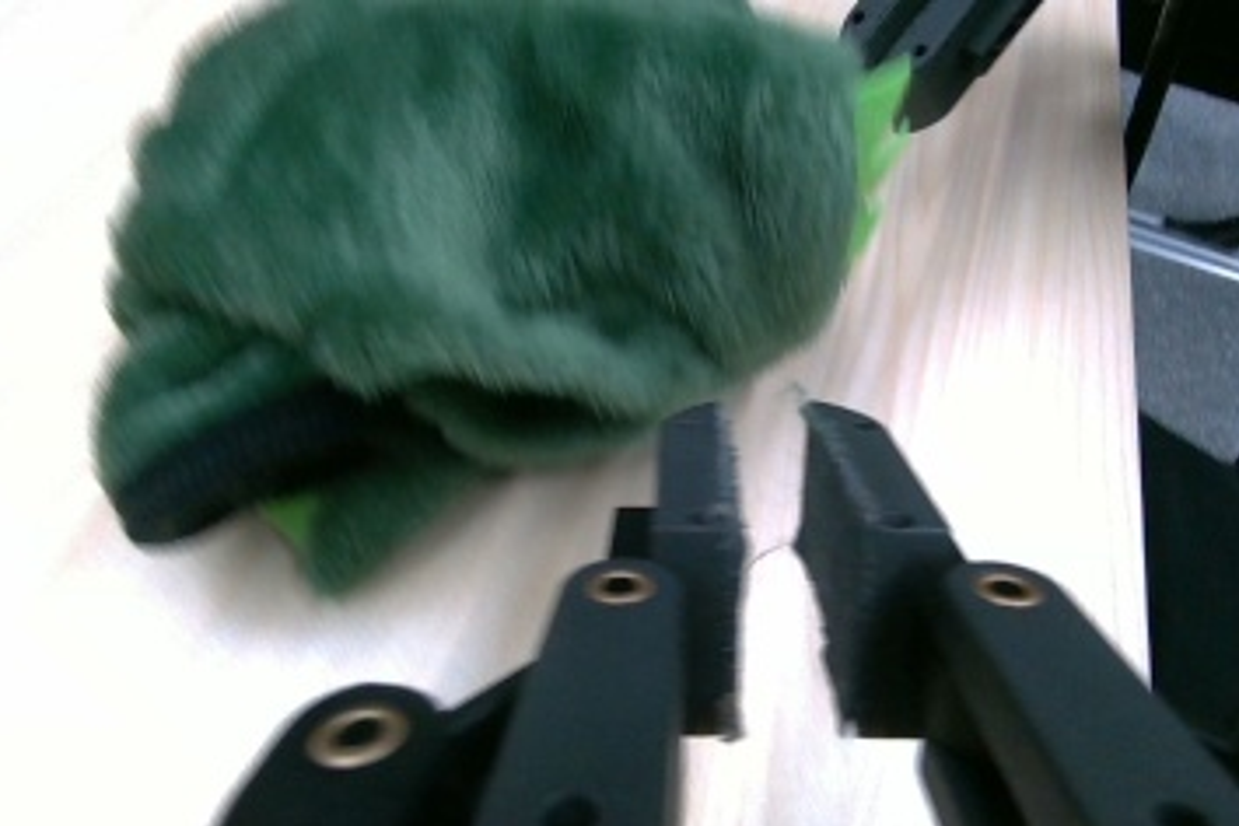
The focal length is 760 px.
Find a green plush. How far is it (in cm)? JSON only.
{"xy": [491, 211], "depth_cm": 13.8}
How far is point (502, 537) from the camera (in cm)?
16.5
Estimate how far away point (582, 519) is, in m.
0.169
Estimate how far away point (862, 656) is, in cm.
8.3
